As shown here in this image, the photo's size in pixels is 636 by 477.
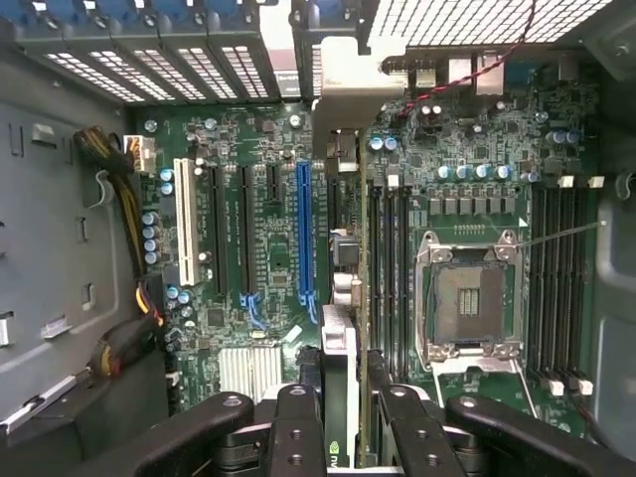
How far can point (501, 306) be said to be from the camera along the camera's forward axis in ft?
0.919

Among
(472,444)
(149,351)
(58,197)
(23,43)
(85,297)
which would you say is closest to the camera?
(472,444)

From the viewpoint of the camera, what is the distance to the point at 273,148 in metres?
0.272

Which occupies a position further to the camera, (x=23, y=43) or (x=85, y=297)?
(x=85, y=297)

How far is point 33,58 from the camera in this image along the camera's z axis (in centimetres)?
17.8

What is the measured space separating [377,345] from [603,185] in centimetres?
19.3

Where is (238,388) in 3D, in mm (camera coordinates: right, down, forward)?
(-57, 105, 283)

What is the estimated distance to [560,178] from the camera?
256mm

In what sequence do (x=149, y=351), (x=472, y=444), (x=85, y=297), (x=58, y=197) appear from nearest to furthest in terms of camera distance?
(x=472, y=444)
(x=58, y=197)
(x=85, y=297)
(x=149, y=351)

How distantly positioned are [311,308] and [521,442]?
0.644 feet

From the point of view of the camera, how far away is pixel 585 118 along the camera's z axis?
0.270 metres

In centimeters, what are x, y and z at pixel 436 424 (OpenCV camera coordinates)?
(2.7, 4.1, 8.9)

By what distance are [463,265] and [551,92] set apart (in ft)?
0.439

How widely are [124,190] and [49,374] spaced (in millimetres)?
117

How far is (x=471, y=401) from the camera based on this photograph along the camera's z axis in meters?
0.101

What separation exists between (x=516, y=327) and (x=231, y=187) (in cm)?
22.8

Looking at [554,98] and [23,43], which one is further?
[554,98]

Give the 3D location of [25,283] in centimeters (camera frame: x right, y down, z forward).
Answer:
(-13.2, 1.8, 17.5)

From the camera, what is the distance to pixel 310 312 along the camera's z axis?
0.278 m

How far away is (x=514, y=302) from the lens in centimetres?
28.1

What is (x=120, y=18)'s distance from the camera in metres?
0.155

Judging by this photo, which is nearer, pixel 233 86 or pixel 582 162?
pixel 233 86

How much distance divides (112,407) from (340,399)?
143 mm
